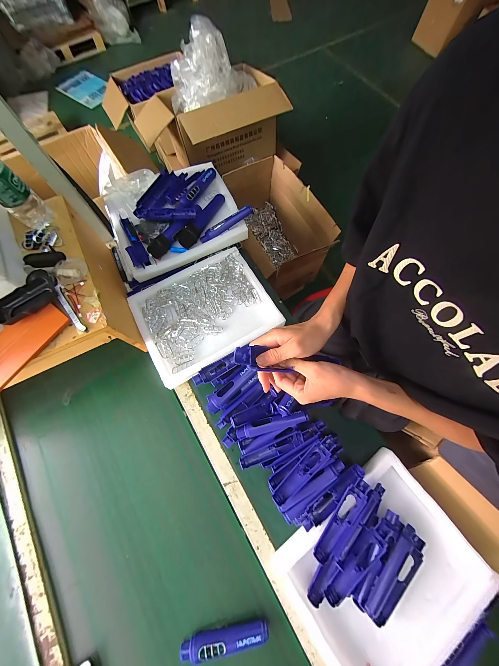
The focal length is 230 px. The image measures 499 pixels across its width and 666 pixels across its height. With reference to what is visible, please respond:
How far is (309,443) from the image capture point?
1.713 ft

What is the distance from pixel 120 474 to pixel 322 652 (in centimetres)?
54.4

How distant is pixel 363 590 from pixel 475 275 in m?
0.598

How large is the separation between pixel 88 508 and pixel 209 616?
349 millimetres

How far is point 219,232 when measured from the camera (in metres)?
0.662

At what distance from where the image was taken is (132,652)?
46.0cm

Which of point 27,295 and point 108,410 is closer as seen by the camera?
point 27,295

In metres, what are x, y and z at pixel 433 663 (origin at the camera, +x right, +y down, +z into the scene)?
(0.349, 0.625, 0.433)

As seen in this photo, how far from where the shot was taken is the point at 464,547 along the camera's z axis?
48.2 cm

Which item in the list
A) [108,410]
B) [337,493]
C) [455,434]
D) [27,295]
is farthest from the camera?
[108,410]

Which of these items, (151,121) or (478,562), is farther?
(151,121)

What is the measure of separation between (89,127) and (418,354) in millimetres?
1440

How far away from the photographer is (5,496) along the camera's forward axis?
542 millimetres

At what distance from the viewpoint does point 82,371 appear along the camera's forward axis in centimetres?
63.1

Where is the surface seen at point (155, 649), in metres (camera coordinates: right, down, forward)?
(-0.189, 0.635, 0.460)

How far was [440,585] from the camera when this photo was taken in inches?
18.53

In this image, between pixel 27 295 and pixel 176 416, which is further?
pixel 176 416

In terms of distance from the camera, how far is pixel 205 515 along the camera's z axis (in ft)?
1.753

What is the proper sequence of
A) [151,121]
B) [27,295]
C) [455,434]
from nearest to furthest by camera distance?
[455,434]
[27,295]
[151,121]

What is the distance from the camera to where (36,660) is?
446 millimetres

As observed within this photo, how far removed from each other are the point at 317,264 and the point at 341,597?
3.378 feet

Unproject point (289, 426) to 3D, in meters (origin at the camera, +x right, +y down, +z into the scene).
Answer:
(0.094, 0.219, 0.540)

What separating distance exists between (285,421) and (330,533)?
0.232 metres
